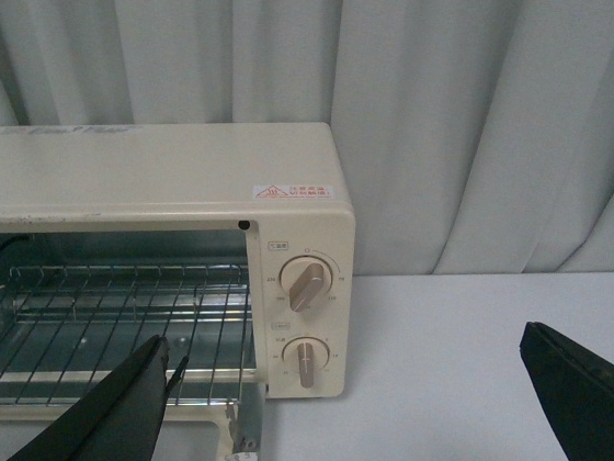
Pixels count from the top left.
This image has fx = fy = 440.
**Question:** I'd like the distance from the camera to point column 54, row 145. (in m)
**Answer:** 0.386 metres

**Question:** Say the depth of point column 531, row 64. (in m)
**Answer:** 0.400 metres

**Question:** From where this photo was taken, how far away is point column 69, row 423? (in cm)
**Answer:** 7.0 centimetres

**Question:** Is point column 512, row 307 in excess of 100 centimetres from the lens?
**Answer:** no

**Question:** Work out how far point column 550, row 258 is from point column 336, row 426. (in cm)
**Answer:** 36.1 centimetres

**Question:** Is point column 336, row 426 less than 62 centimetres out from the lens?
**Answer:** yes

